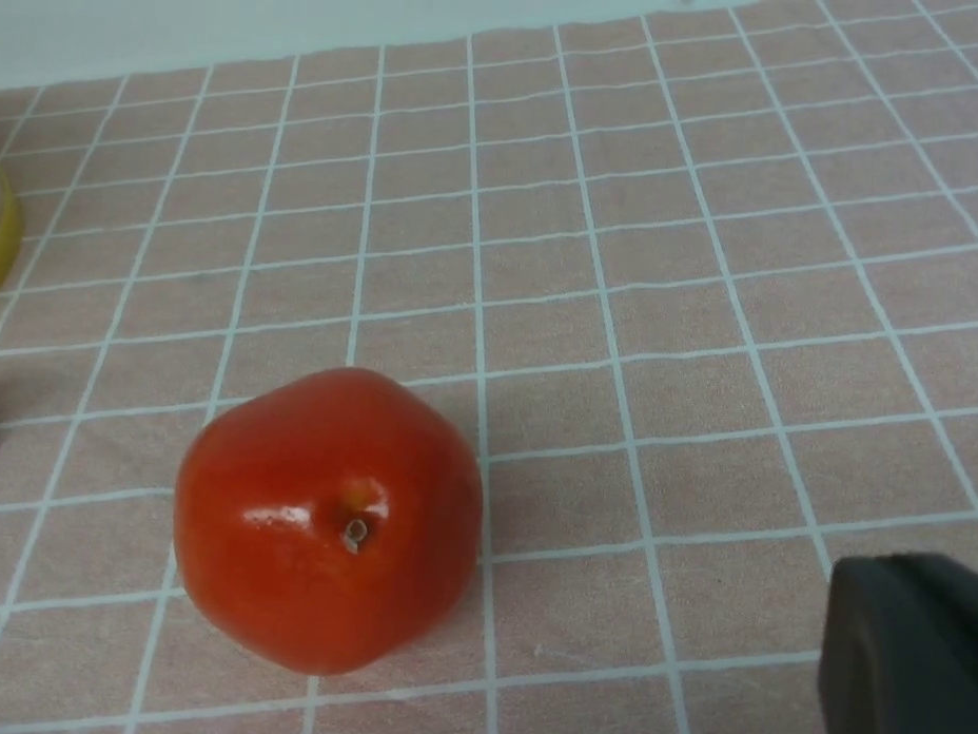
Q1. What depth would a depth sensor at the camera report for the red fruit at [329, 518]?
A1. I'd estimate 21.6 cm.

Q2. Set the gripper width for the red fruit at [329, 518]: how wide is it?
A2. 7.7 cm wide.

